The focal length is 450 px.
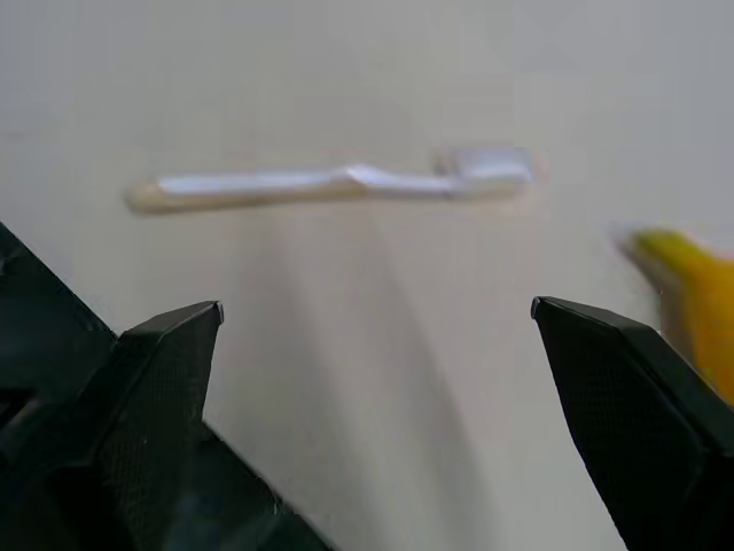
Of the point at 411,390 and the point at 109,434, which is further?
the point at 411,390

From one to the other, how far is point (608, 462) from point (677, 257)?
0.132 metres

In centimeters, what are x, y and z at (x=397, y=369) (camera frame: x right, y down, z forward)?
(1.3, 3.3, 16.1)

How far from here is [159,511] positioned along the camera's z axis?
67mm

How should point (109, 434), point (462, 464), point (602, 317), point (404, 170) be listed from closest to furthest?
1. point (109, 434)
2. point (602, 317)
3. point (462, 464)
4. point (404, 170)

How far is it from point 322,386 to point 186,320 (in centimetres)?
8.5

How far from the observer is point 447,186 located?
0.195 metres

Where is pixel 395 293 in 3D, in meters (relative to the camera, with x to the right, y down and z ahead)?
(0.013, 0.007, 0.177)

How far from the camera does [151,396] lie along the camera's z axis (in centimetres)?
6.6

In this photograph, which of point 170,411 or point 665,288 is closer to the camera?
point 170,411

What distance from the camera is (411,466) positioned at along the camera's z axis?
0.476 feet

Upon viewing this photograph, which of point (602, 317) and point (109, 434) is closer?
point (109, 434)

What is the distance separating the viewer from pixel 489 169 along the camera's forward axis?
0.196 m

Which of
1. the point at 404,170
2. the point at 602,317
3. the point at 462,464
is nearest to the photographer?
the point at 602,317

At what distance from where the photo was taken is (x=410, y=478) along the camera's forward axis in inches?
5.66

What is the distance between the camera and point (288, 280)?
180 mm

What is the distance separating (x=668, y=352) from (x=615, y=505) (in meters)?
0.026

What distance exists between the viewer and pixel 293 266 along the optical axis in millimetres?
183

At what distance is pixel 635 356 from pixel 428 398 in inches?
3.70

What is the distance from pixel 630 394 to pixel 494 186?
0.139 m

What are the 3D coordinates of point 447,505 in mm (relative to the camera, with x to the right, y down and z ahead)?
(27, 71, 138)

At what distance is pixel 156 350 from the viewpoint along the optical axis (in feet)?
0.225

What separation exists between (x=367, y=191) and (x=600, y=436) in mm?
142
